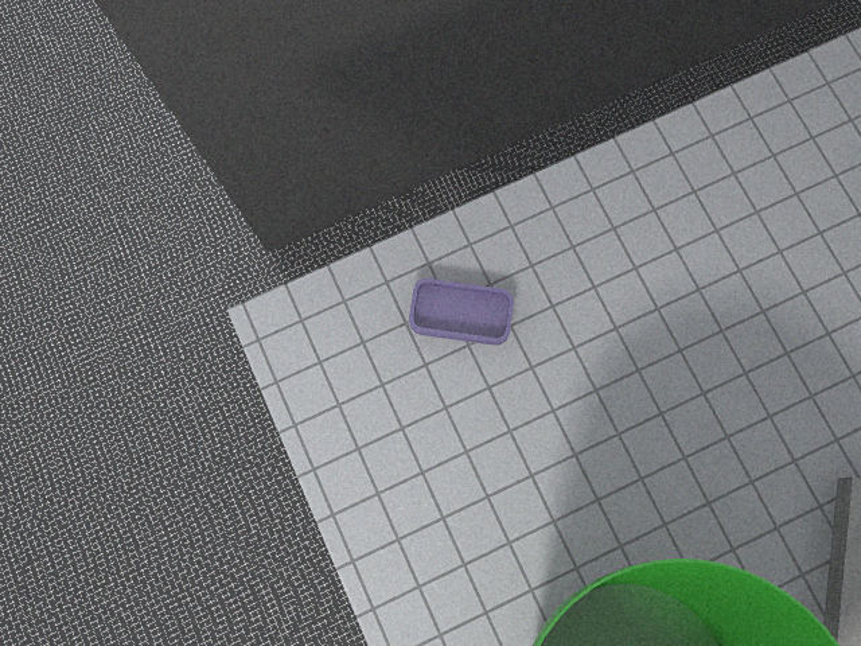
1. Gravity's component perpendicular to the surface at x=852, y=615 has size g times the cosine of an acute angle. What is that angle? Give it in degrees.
0
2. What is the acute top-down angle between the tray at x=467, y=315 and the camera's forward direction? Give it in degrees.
78
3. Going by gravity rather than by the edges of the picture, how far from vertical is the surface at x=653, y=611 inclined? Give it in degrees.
90
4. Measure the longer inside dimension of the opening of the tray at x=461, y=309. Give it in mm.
64
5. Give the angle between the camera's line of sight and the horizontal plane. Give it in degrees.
77
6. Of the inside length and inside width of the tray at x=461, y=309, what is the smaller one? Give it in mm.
32
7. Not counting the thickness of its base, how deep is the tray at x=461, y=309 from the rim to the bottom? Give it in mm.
8
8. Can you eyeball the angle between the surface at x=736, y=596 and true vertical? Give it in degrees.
10
